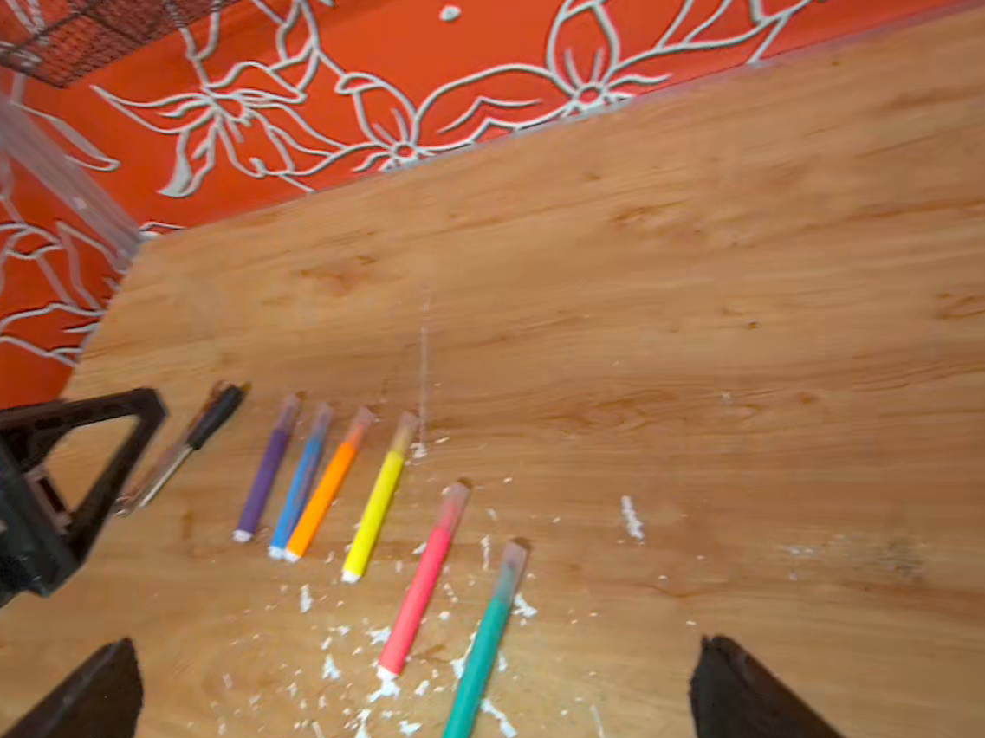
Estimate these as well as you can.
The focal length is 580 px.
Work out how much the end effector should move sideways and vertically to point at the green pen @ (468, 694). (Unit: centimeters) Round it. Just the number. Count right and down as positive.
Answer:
3, 27
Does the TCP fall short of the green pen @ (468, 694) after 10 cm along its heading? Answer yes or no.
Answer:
Yes.
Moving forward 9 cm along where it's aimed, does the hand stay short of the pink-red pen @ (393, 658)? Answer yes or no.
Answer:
Yes.
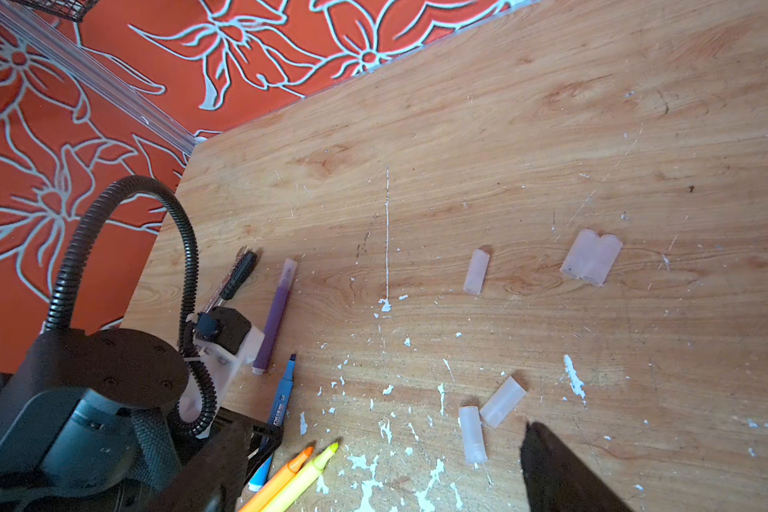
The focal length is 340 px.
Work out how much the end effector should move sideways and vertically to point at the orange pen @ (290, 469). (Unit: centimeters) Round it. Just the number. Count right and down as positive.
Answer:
-9, 23
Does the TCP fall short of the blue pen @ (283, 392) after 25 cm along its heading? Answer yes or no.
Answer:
No.
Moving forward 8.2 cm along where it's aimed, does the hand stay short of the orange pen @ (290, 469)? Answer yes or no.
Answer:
Yes.
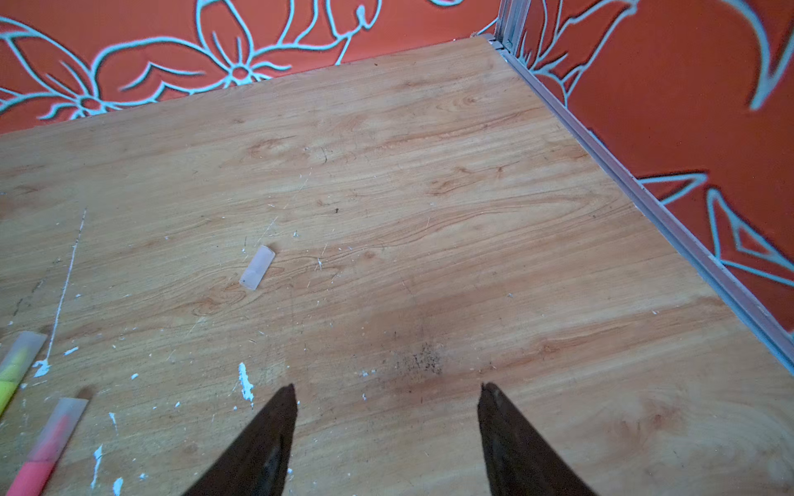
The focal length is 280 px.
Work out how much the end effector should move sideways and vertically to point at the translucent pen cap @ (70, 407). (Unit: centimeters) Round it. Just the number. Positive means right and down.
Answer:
-23, 11
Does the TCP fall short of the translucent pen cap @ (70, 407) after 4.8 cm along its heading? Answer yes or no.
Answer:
Yes.
